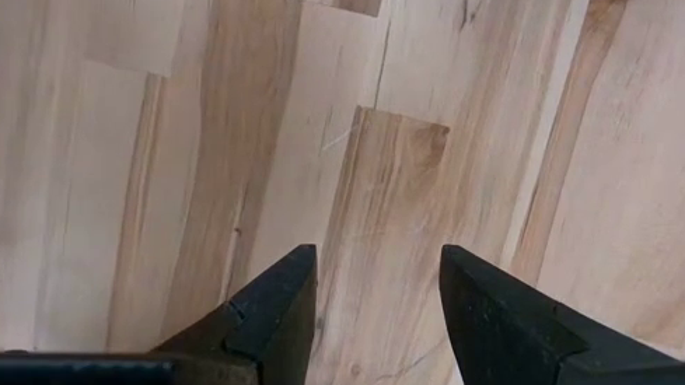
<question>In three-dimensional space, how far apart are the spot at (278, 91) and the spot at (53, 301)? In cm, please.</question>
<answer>That's roughly 15.8cm.</answer>
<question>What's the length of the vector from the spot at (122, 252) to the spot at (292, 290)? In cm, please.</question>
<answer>17.7cm or so.</answer>
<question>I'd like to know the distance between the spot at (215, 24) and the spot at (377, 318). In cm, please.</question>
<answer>Around 15.8cm, point to point.</answer>
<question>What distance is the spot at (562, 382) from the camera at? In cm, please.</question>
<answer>I'd say 6.0cm.</answer>
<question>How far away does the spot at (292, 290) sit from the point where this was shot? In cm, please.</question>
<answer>It's about 7.9cm away.</answer>
